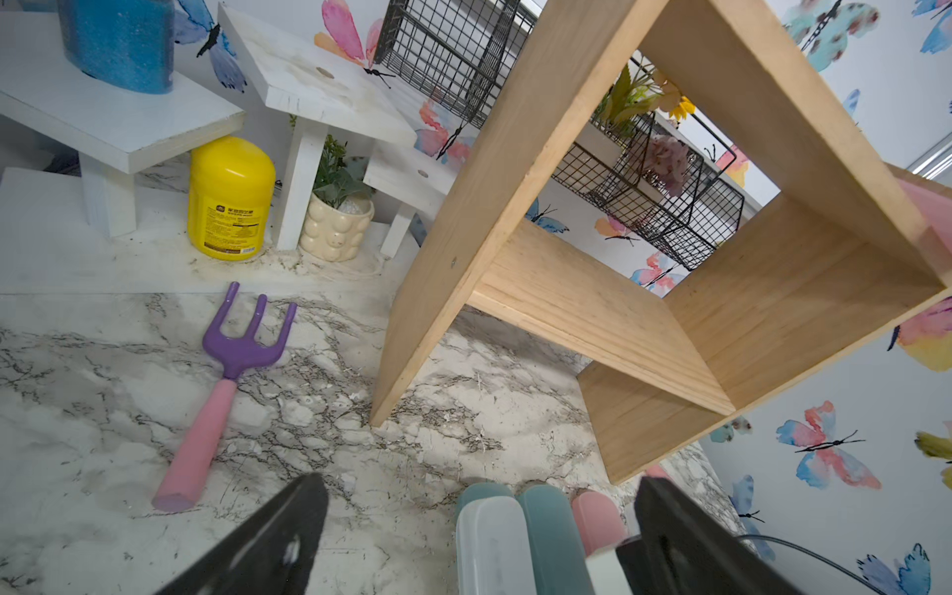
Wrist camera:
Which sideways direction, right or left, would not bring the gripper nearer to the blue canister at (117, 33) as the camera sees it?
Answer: Right
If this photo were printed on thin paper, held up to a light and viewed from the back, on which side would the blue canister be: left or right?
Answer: Right
